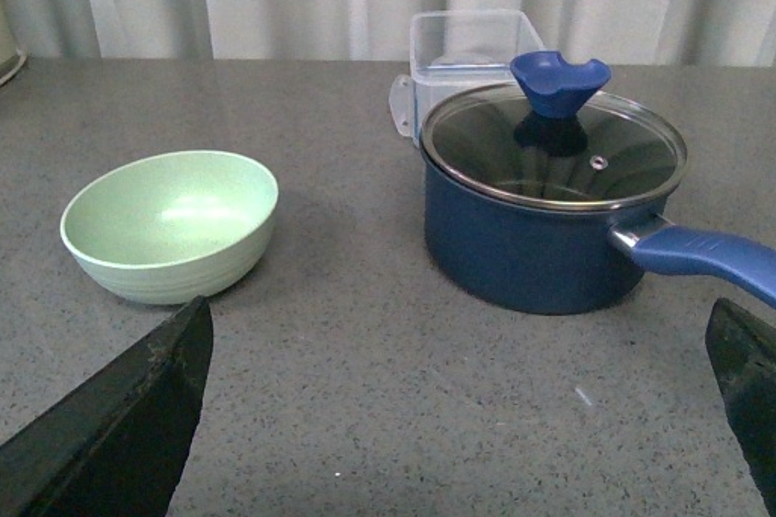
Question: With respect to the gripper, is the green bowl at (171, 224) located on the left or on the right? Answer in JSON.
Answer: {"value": "left"}

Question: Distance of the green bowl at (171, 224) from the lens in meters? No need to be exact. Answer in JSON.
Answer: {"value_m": 0.44}

